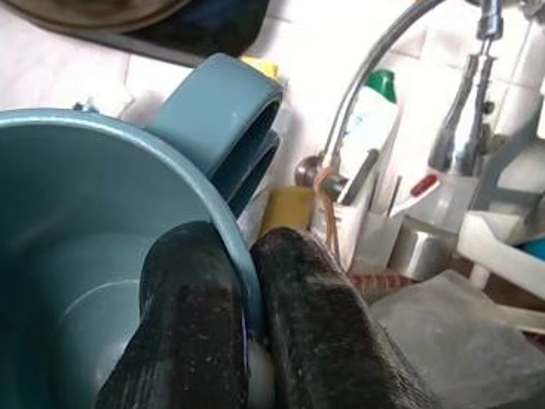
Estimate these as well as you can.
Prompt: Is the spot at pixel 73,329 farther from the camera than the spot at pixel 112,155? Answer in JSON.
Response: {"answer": true}

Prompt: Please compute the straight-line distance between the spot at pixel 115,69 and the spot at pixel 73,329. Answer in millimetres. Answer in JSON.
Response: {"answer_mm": 457}

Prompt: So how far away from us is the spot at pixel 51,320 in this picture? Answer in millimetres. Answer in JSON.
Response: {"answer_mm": 152}

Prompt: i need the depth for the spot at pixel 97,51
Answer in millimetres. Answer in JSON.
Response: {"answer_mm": 553}

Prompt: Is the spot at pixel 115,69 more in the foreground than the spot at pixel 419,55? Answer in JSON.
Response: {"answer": true}

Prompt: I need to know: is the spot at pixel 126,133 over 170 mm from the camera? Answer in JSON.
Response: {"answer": false}

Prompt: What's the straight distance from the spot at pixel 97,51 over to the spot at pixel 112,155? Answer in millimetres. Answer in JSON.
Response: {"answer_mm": 486}

